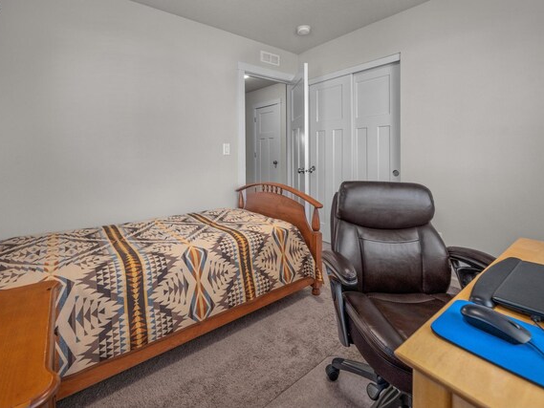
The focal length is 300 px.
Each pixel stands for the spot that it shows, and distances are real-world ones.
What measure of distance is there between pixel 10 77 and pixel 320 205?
248cm

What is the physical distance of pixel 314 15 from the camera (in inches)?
115

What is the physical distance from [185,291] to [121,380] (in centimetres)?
55

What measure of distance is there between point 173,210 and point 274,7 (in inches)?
85.1

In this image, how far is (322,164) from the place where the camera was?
151 inches

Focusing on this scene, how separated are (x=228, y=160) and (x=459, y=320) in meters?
2.90

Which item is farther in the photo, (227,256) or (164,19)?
(164,19)

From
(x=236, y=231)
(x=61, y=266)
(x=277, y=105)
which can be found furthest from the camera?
(x=277, y=105)

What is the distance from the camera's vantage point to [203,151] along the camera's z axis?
3185 mm

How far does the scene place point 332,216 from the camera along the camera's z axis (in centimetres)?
170

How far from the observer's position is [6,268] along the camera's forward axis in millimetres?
1456

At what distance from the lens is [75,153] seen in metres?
2.43

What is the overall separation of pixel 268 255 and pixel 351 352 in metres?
0.80

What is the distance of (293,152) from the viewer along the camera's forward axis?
4.00m

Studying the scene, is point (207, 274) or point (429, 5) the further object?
point (429, 5)

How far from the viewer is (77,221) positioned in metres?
2.48

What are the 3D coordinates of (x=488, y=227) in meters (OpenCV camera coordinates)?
(1.78, 0.20, 2.53)

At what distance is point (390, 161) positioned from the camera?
3.20m

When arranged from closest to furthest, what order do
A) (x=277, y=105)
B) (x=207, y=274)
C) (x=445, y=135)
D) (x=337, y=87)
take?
(x=207, y=274) → (x=445, y=135) → (x=337, y=87) → (x=277, y=105)

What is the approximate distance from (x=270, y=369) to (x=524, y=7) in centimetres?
305

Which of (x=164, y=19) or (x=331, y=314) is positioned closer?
(x=331, y=314)

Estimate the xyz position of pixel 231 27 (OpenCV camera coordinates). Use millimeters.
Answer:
(-427, -1867, 3143)

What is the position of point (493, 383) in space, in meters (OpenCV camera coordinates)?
(0.41, 0.33, 0.57)
